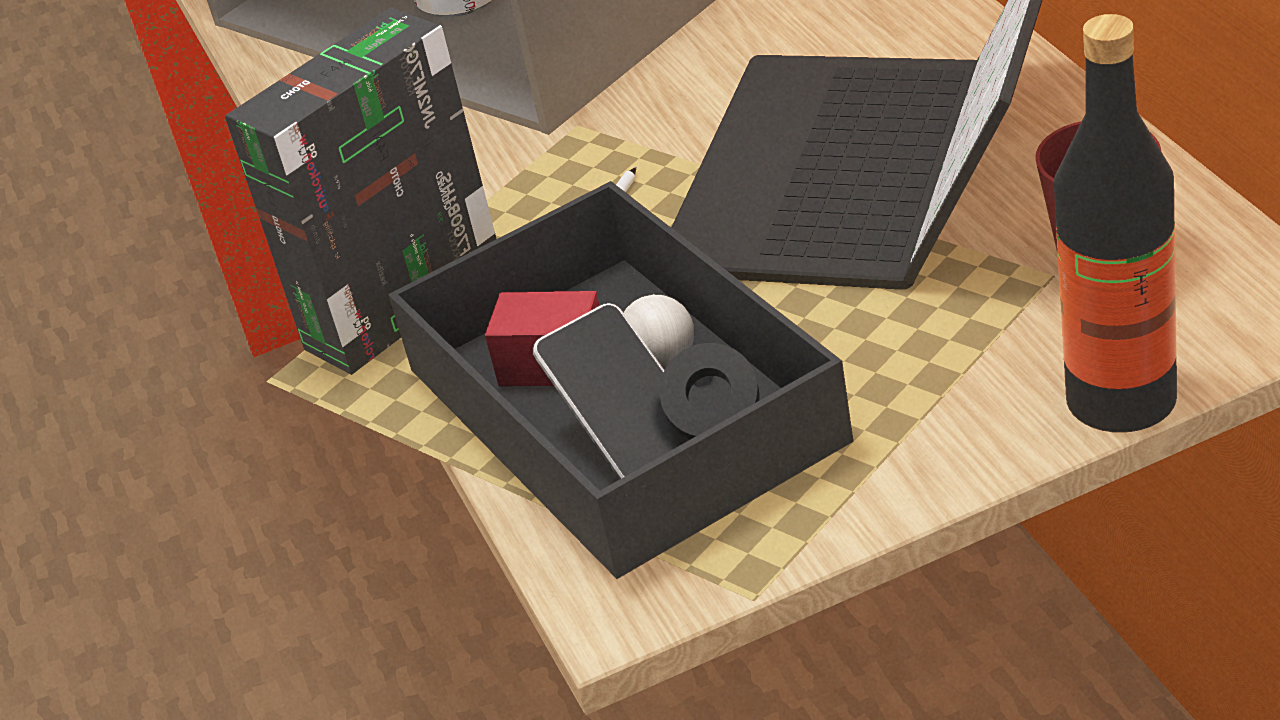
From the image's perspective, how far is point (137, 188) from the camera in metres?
3.72

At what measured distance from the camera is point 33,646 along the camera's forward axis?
113.86 inches

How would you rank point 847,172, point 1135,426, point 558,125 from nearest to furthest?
point 1135,426
point 847,172
point 558,125

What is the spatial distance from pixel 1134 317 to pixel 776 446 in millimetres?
254

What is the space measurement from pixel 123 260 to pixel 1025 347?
226.7 centimetres

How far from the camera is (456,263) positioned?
1.66 metres

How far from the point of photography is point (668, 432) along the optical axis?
153.7 cm

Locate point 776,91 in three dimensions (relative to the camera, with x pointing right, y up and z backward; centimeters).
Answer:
(11.7, 23.0, -188.0)

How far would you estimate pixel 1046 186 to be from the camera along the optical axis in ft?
5.20

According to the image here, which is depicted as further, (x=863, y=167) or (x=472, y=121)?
(x=472, y=121)

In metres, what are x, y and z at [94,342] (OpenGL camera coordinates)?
(-0.844, 0.027, -3.395)

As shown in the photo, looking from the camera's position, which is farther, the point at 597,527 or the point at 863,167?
the point at 863,167

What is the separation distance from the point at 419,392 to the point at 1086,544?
1169 millimetres

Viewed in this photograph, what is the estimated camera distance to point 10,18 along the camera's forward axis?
167.99 inches

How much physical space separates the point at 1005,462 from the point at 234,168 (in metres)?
1.84

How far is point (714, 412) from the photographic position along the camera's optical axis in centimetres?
151.9

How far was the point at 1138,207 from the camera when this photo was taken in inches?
54.56

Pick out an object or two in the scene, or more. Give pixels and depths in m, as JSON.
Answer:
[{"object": "ball", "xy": [661, 326], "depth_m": 1.594}, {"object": "phone", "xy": [610, 387], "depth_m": 1.548}]
